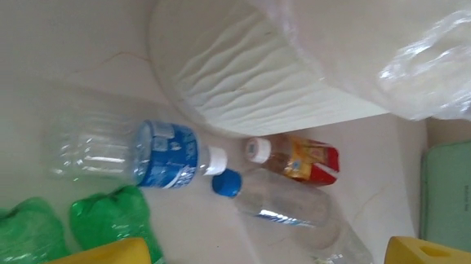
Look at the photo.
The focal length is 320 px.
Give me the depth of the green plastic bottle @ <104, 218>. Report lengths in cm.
~25.1 cm
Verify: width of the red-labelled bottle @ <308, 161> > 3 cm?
yes
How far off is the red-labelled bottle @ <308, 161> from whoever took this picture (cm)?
~40.5 cm
